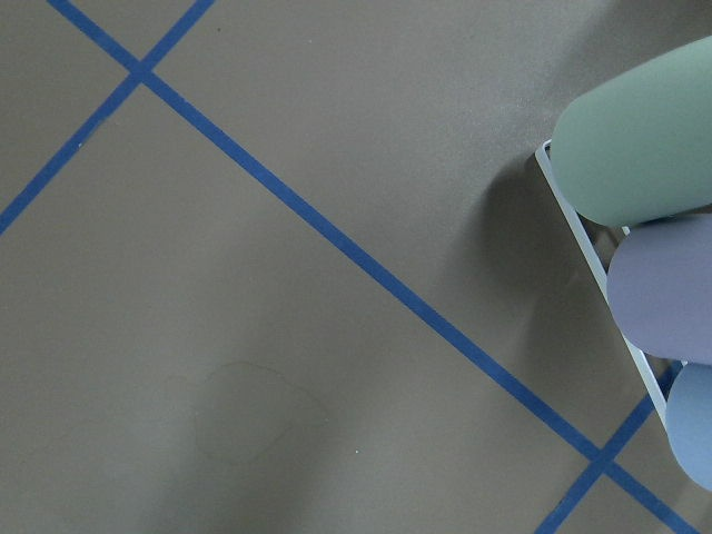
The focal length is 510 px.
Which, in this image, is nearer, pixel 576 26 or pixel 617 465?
pixel 617 465

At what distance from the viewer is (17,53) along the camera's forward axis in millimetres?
349

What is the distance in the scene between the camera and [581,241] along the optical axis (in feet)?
1.091

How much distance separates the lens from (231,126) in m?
0.345

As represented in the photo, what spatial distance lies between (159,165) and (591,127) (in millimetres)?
263

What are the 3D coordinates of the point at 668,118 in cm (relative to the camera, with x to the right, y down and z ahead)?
(12.8, -6.0, 21.1)

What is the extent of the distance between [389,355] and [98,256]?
0.203 metres

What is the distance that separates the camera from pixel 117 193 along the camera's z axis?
1.120 ft

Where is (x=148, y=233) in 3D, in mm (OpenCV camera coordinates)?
(-137, -21, 339)

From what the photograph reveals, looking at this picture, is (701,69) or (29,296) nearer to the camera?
(701,69)

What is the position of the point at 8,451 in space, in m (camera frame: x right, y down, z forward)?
(-0.225, 0.120, 0.330)

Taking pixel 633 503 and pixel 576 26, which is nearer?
pixel 633 503

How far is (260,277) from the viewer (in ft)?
1.106

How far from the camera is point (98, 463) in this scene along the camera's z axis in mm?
329

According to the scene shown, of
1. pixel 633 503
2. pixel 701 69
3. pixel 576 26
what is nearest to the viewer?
pixel 701 69

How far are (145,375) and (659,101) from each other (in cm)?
32.1

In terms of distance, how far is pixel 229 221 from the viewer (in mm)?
340

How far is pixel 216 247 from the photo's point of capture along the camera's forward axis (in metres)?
0.339

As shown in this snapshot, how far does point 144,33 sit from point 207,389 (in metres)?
0.244

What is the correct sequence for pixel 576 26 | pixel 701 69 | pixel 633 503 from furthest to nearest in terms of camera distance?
pixel 576 26, pixel 633 503, pixel 701 69

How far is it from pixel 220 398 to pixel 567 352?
22.6 cm

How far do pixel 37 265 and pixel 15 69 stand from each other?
13.6cm

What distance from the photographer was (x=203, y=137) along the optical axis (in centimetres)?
34.4
